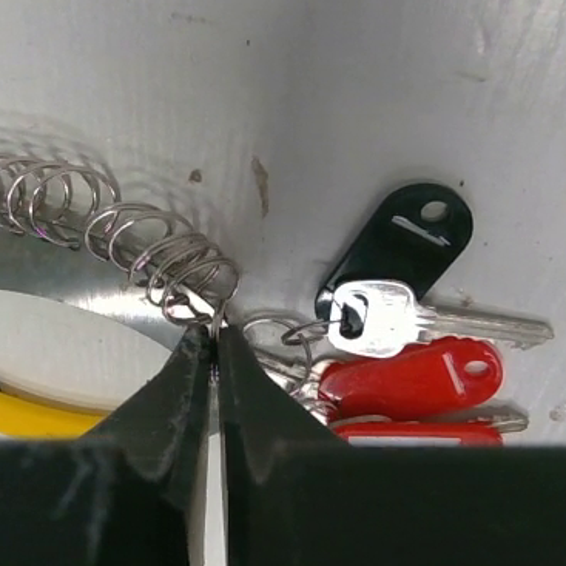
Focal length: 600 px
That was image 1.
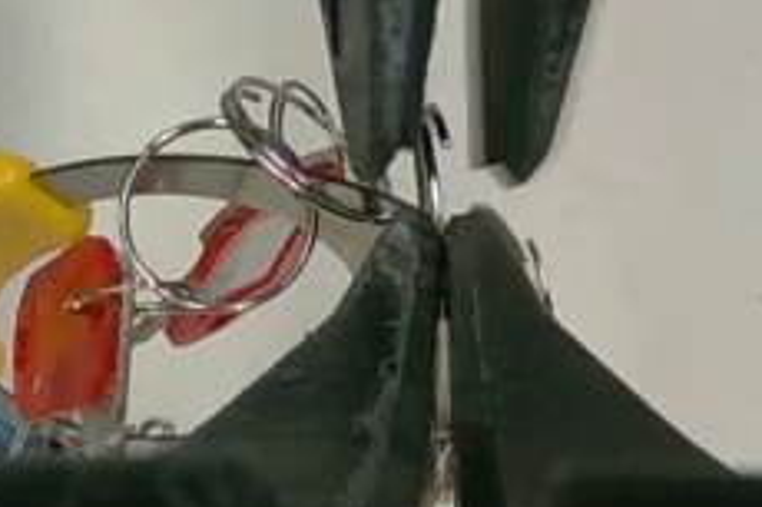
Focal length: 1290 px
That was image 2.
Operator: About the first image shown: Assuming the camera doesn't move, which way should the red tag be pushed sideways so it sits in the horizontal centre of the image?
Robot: left
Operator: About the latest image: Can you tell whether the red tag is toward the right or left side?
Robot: left
